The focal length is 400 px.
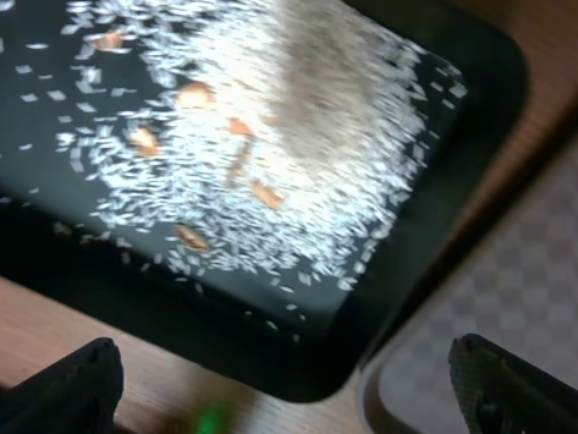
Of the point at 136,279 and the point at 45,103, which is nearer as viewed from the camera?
the point at 45,103

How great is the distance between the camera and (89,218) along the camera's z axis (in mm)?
216

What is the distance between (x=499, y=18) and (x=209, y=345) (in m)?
0.206

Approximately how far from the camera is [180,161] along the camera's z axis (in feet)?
0.660

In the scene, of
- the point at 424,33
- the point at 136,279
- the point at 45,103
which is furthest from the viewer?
the point at 136,279

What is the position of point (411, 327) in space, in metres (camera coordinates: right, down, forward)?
(0.068, 0.061, 0.222)

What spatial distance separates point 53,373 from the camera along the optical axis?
73 millimetres

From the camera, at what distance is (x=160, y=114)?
194 mm

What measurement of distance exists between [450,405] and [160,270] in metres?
0.190

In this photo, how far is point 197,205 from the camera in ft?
0.685

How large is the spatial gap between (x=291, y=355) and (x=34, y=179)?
6.75 inches

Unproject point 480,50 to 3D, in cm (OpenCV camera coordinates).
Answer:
(7.6, -6.6, 15.8)

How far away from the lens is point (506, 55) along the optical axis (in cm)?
14.5

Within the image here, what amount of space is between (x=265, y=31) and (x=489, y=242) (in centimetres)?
15.1

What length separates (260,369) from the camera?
206 millimetres

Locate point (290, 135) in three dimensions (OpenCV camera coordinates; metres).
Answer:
(0.000, -0.039, 0.191)

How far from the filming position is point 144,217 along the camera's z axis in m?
0.213

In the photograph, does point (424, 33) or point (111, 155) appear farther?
point (111, 155)

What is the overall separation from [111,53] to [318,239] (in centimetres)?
13.6

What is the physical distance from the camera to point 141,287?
0.217 metres

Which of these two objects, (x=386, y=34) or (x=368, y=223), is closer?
(x=386, y=34)

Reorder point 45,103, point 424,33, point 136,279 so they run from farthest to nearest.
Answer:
point 136,279, point 45,103, point 424,33

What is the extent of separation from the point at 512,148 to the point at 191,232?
0.548 ft
